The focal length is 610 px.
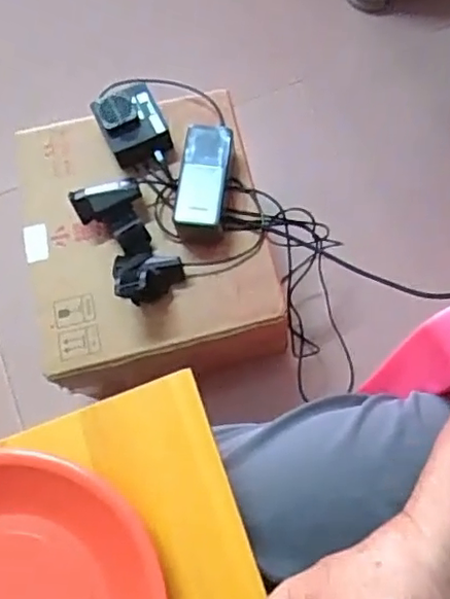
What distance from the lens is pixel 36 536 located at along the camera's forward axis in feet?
1.303

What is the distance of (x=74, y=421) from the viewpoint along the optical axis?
0.411m

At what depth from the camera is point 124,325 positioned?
2.318ft

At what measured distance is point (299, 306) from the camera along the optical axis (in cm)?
92.4

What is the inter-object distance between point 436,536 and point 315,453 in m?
0.165

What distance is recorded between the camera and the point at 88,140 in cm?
78.6

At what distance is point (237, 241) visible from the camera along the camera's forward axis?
726mm

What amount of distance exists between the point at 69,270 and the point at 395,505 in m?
0.454

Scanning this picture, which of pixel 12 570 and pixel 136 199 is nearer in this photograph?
pixel 12 570

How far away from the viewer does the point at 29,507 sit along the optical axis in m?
0.399

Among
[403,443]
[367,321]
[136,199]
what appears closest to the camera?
[403,443]

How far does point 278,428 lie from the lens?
1.532 feet

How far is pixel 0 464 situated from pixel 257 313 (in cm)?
36.4

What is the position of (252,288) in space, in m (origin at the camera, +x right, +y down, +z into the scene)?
(0.032, -0.013, 0.705)

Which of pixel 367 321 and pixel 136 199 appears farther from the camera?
pixel 367 321

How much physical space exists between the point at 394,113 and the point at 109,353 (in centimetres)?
72.5

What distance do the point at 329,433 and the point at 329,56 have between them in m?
0.828

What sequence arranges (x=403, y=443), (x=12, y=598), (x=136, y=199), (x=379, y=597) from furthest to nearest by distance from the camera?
1. (x=136, y=199)
2. (x=403, y=443)
3. (x=12, y=598)
4. (x=379, y=597)

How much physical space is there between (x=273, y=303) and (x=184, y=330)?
10.3cm

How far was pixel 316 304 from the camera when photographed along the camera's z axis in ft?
3.036

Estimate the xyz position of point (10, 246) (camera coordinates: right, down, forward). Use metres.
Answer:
(-0.310, -0.080, 0.935)

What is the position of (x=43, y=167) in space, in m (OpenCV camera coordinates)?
(-0.219, -0.163, 0.764)

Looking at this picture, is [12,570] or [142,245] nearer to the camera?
[12,570]
